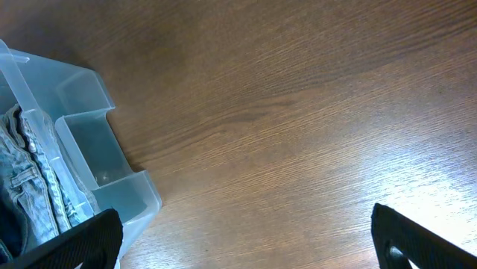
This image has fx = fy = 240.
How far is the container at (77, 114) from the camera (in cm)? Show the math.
Real size ≈ 25.7 cm
Edge pixels: (15, 50), (149, 221)
Size in the image = sqrt((149 - 15)^2 + (221 - 50)^2) = 217 px
Distance from the camera = focal length * real size / size in the image = 240 * 25.7 / 217 = 28.4 cm
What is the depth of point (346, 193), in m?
0.32
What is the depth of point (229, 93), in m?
0.33
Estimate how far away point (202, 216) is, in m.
0.36
